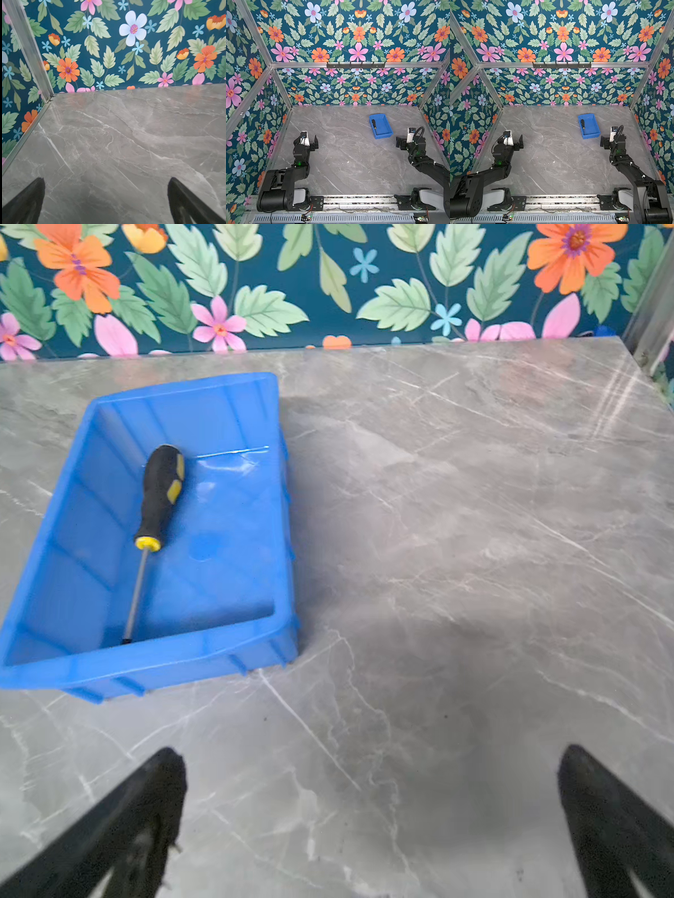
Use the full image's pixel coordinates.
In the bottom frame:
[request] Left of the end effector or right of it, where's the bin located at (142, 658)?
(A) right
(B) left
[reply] B
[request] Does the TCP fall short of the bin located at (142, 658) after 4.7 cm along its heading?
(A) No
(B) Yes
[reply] B
